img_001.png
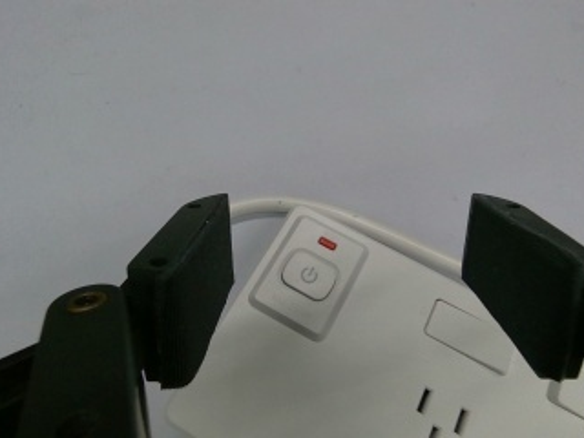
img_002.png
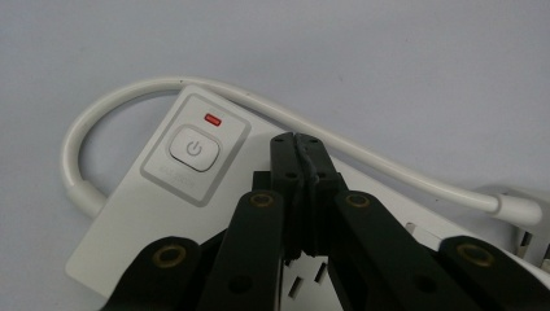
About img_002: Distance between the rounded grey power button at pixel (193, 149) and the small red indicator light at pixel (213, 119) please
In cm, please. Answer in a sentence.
Taking depth into account, the rounded grey power button at pixel (193, 149) and the small red indicator light at pixel (213, 119) are 1.4 cm apart.
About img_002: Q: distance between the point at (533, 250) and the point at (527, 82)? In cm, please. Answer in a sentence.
The actual distance between the point at (533, 250) and the point at (527, 82) is close to 9.7 cm.
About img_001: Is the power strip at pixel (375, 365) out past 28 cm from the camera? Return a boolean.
false
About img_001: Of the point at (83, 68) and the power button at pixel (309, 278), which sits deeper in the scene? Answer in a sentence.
From the camera's viewpoint, the farther of the point at (83, 68) and the power button at pixel (309, 278) is the point at (83, 68).
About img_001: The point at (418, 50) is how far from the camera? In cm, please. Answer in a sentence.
The camera sees the point at (418, 50) at a depth of 22.2 cm.
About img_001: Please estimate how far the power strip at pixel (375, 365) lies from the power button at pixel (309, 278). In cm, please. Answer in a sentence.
The estimated distance from the power button at pixel (309, 278) to the power strip at pixel (375, 365) is 3.6 cm.
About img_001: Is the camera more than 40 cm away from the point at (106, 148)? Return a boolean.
false
